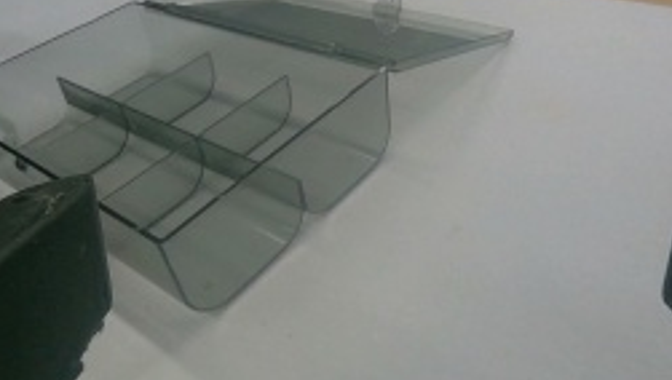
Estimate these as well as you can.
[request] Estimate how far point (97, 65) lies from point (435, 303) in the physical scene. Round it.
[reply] 10 inches
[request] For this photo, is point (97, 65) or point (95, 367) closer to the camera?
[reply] Point (95, 367)
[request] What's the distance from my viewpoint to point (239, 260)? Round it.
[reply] 8 inches
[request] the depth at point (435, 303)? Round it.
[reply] 8 inches
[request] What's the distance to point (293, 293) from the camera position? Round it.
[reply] 8 inches
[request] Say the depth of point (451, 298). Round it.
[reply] 8 inches
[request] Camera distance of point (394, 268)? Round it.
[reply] 9 inches
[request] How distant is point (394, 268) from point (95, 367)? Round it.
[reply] 4 inches
